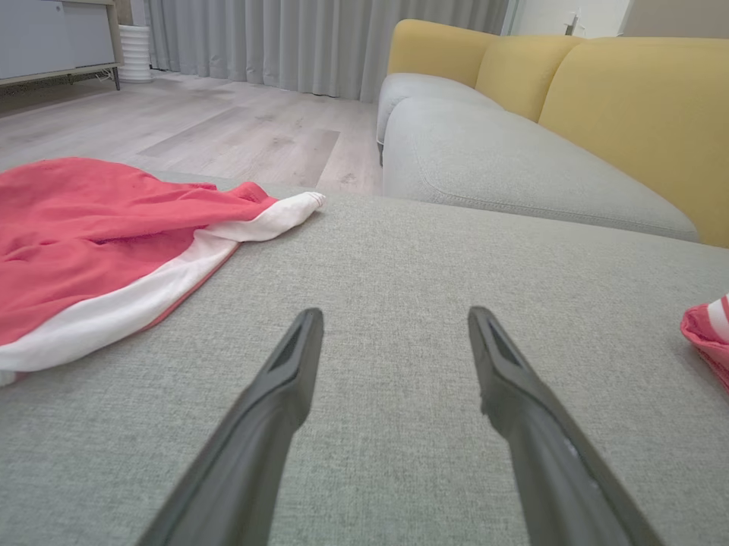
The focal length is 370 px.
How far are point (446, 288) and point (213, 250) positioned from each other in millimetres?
167

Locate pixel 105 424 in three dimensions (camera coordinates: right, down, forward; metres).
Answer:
(-0.112, 0.066, 0.163)

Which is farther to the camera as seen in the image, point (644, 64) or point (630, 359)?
point (644, 64)

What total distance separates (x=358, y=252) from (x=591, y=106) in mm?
1223

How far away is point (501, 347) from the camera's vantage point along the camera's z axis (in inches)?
3.47

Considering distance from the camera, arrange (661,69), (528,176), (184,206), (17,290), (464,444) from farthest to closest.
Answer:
(661,69) → (528,176) → (184,206) → (17,290) → (464,444)

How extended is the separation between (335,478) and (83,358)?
14.0 centimetres

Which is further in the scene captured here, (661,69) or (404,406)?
(661,69)

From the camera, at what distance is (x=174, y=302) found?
0.728 feet

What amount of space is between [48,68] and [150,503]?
2579 millimetres

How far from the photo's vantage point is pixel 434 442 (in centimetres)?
16.8

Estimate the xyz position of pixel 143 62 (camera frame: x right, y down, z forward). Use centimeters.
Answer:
(-156.2, -149.7, 275.9)

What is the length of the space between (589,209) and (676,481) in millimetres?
556

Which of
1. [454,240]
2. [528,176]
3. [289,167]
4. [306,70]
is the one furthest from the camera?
[306,70]

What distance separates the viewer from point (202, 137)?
1.831 m

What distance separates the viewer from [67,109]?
6.480 ft

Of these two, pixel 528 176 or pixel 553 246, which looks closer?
pixel 553 246

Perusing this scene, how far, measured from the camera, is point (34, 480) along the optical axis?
0.144 metres

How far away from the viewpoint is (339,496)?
0.147 metres

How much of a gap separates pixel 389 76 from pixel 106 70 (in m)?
1.765

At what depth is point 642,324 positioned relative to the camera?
249 millimetres

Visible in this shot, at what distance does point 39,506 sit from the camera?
13.7 cm

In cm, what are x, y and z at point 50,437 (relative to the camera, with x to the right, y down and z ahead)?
(-13.2, 6.9, 15.7)
